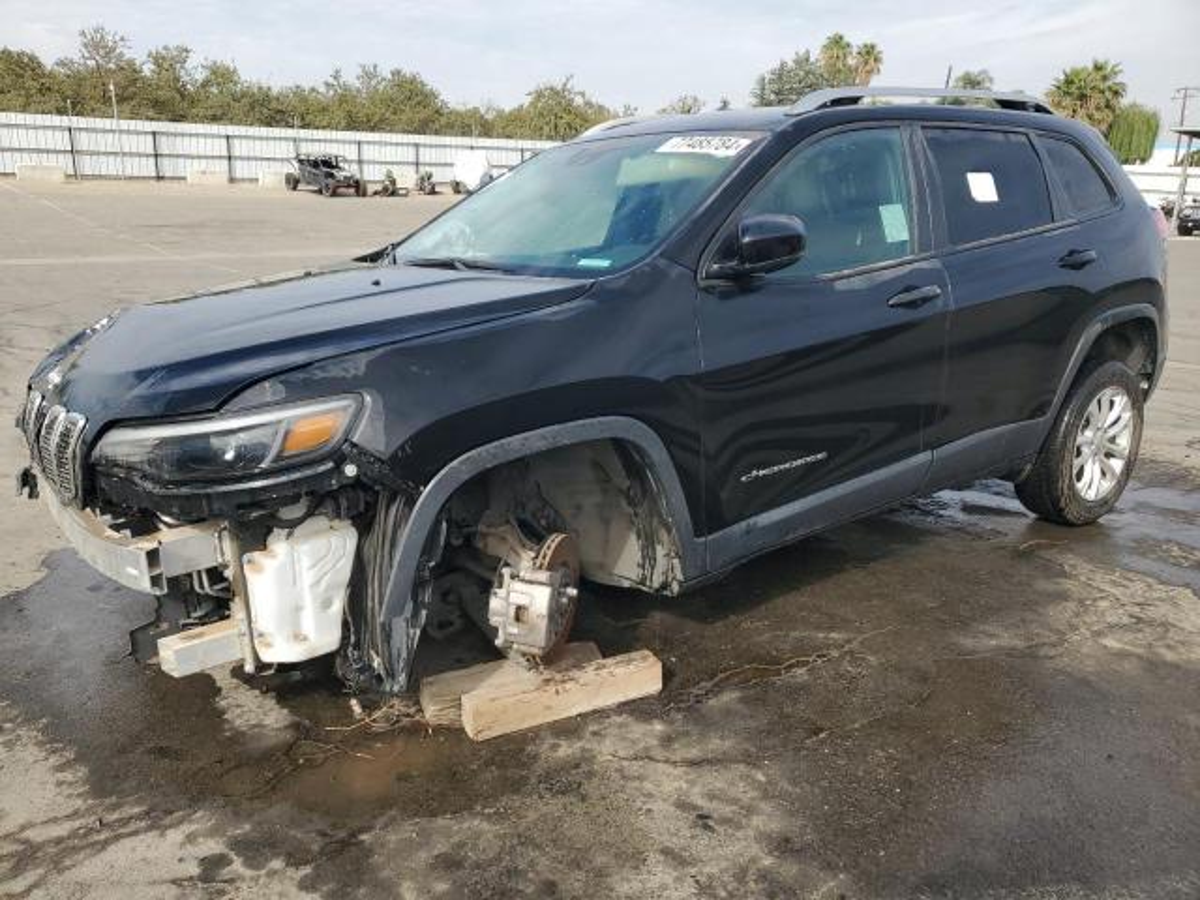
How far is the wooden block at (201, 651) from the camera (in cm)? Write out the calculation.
Edge pixels: (157, 662), (244, 637)
True size ≈ 24.0 cm
Size in the image = sqrt((244 - 157)^2 + (662 - 637)^2) = 91 px
Focal length ≈ 1030 px
Depth = focal length * true size / size in the image = 1030 * 24.0 / 91 = 271.6 cm
